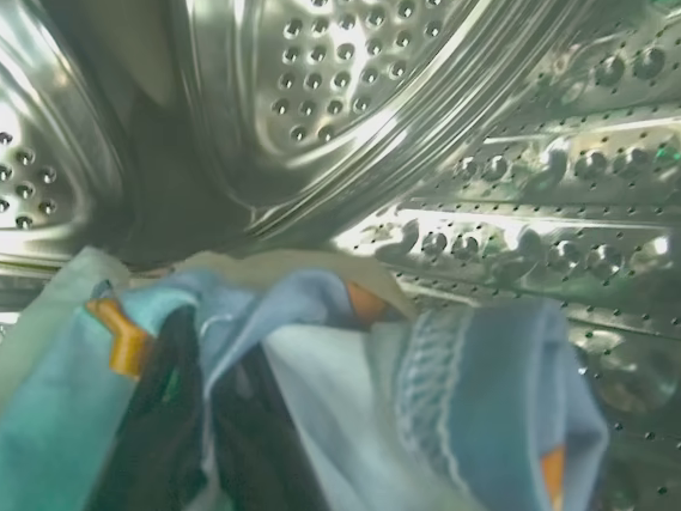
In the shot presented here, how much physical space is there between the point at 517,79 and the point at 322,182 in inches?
4.46

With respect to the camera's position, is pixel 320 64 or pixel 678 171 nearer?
pixel 678 171

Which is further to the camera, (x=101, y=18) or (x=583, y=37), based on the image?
(x=583, y=37)

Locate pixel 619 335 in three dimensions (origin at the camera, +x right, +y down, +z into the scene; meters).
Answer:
(0.106, 0.030, 0.256)

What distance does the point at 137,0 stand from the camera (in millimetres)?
243

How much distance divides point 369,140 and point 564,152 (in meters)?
0.098

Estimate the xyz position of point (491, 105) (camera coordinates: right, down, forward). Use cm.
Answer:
(7.7, -7.9, 32.6)

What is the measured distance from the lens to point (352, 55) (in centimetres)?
31.2

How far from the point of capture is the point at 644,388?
24.5 centimetres

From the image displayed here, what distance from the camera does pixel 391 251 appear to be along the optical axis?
33.3 centimetres

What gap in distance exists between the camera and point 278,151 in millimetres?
325

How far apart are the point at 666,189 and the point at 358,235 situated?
0.478ft

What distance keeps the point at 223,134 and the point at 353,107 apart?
2.92 inches

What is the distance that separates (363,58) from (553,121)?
0.319 ft

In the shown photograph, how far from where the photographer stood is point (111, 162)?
29.9cm

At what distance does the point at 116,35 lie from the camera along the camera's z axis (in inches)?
9.84

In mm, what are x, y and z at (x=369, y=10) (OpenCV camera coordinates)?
(14, -124, 300)

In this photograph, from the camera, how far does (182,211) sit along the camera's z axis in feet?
1.088

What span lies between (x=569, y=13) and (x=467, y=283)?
0.138 m

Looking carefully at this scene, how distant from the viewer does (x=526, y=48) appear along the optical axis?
316mm
